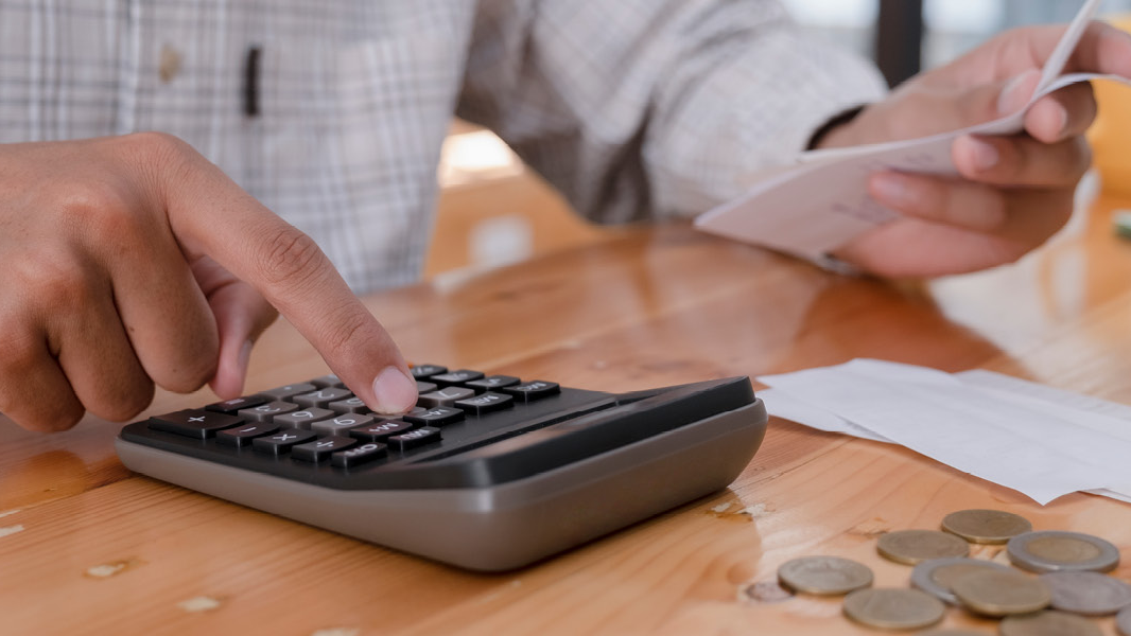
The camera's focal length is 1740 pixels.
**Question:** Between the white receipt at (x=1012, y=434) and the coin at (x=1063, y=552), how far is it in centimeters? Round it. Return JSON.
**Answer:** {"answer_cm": 9}

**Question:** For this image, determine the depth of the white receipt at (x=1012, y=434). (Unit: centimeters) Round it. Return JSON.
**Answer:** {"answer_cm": 50}

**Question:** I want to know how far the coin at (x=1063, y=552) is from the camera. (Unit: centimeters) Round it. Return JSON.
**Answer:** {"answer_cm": 41}

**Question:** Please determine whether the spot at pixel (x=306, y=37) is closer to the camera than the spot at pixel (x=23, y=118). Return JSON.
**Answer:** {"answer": false}

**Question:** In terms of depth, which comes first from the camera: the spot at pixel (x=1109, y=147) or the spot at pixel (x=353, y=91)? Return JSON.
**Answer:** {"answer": "spot at pixel (x=353, y=91)"}

